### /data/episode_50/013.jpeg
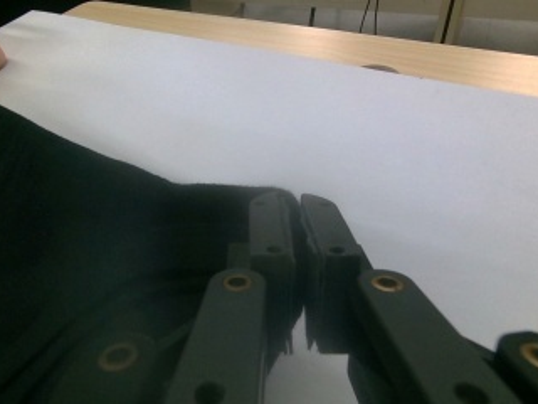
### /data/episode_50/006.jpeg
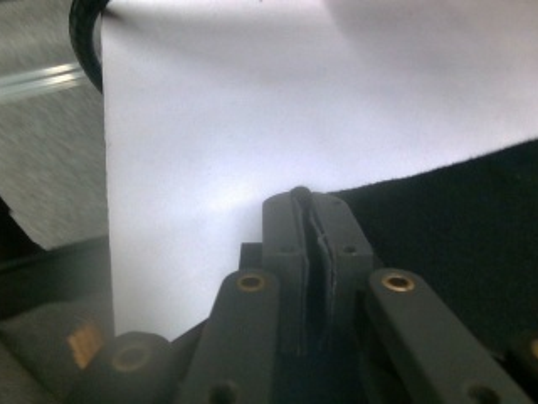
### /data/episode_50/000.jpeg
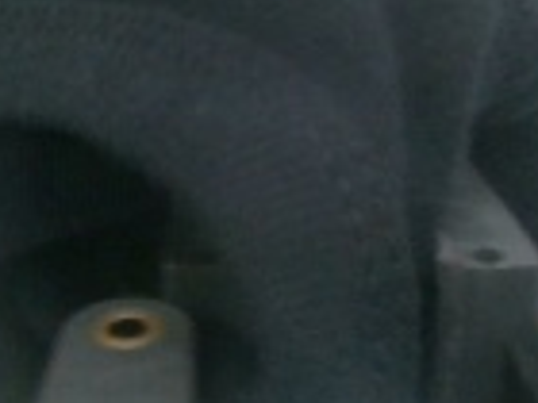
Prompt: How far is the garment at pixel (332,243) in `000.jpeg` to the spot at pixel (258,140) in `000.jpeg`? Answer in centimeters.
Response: 1.2 cm.

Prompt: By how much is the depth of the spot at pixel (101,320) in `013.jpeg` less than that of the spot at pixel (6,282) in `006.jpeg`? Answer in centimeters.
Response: 13.6 cm.

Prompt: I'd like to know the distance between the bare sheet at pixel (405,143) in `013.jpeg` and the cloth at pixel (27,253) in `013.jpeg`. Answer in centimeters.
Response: 24.3 cm.

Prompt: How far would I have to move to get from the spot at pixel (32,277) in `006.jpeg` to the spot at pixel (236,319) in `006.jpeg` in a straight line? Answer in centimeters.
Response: 29.5 cm.

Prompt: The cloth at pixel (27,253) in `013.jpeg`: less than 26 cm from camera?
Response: Yes.

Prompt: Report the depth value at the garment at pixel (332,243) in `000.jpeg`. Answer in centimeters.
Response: 7.7 cm.

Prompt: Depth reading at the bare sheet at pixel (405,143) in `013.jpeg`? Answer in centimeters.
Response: 26.2 cm.

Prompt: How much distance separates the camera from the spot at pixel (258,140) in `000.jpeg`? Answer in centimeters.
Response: 7.7 cm.

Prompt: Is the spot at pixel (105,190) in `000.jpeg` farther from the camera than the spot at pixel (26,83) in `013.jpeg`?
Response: No.

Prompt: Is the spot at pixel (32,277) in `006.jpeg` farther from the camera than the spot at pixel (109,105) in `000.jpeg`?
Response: Yes.

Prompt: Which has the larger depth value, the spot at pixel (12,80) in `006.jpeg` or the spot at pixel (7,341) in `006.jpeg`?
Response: The spot at pixel (12,80) in `006.jpeg`.

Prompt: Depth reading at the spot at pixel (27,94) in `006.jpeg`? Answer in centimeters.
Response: 103.7 cm.

